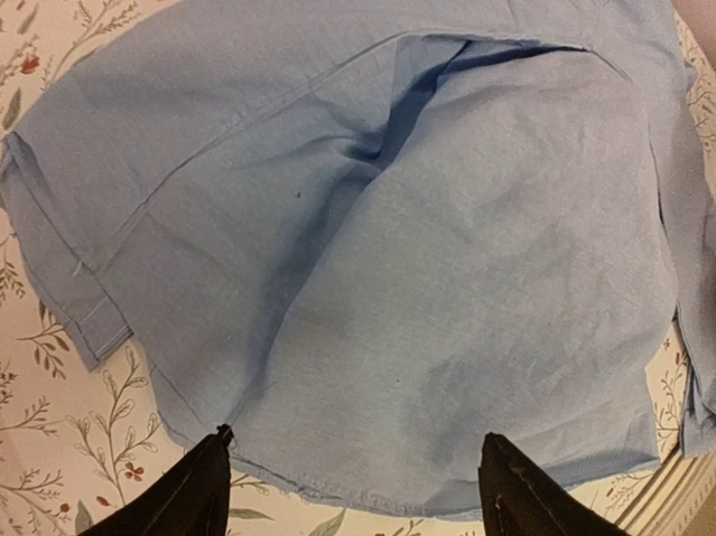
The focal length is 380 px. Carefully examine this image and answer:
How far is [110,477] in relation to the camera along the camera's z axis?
0.519 feet

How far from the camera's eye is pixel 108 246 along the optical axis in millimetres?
172

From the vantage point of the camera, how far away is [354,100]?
173mm

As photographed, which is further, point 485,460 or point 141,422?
point 141,422

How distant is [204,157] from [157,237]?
49mm

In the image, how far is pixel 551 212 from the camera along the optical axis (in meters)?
0.158

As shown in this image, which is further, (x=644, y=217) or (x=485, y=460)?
(x=644, y=217)

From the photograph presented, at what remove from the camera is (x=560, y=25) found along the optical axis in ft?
0.641

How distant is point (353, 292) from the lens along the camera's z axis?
0.553ft

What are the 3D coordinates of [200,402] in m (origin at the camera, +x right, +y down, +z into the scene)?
(-0.079, 0.068, 0.173)

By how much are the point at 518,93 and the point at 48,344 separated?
28.6 centimetres

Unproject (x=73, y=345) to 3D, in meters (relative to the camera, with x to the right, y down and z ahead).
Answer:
(-0.152, 0.042, 0.162)

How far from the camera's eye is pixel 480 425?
0.173 metres

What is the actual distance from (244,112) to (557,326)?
18.5 centimetres

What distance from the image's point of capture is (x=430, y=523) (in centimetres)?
19.2

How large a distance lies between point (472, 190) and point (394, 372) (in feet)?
0.307

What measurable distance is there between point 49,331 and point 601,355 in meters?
0.287

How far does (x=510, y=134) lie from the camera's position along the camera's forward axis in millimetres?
162

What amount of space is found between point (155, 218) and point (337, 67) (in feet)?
0.390

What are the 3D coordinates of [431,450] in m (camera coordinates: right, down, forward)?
(0.041, 0.101, 0.193)

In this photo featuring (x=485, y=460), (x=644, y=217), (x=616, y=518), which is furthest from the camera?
(x=616, y=518)

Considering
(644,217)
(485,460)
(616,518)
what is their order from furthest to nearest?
(616,518) > (644,217) > (485,460)

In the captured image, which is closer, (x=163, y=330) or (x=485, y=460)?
(x=485, y=460)
